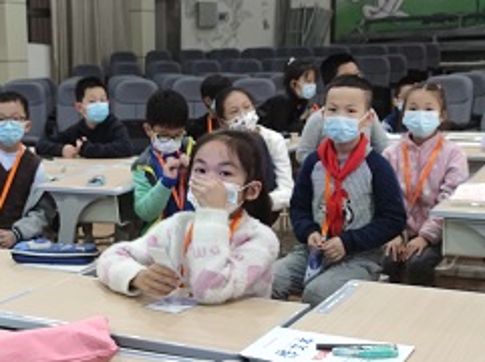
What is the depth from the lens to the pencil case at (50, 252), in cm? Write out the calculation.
Edges: (11, 250), (99, 255)
True size across the view ≈ 23.4 cm
Apparent size = √((99 - 11)² + (255 - 250)²) = 88 px
Focal length ≈ 840 px
Depth = focal length × true size / apparent size = 840 × 23.4 / 88 = 223.4 cm
